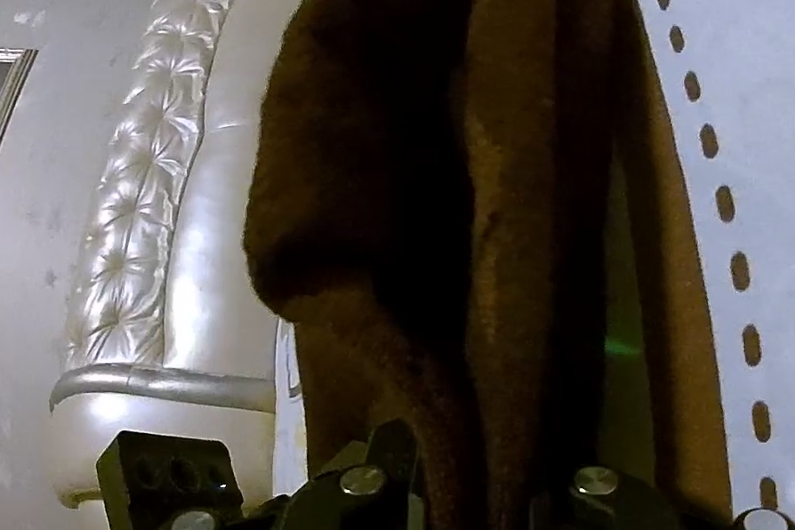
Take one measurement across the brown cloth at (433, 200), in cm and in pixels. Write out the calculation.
Physical size ≈ 7.1 cm
Opposite edges: (253, 182), (603, 218)
Size in pixels = sqrt((603 - 253)^2 + (218 - 182)^2) = 352 px
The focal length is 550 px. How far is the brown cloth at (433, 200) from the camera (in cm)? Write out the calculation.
Depth = focal length * physical size / size in pixels = 550 * 7.1 / 352 = 11.1 cm
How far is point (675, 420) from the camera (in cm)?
8.3
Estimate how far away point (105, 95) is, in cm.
134.8
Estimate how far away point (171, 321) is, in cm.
97.6
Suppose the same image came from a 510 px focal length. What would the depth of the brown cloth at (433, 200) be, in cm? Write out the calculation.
Depth = focal length * physical size / size in pixels = 510 * 7.1 / 352 = 10.3 cm
